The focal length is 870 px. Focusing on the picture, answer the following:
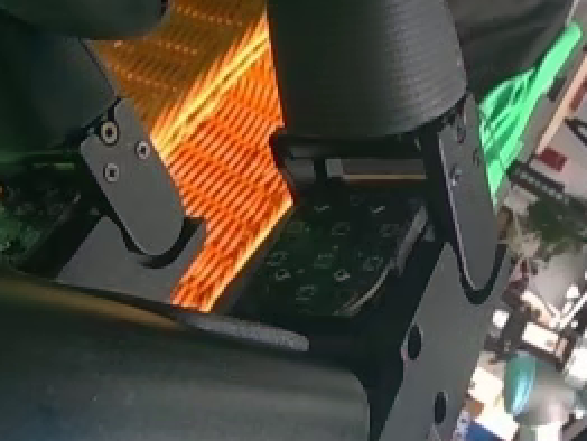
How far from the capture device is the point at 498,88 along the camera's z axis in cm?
112.2

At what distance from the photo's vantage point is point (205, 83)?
361 millimetres

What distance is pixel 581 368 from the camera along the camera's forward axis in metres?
1.20

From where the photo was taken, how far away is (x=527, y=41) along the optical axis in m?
1.15

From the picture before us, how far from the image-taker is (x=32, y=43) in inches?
4.60
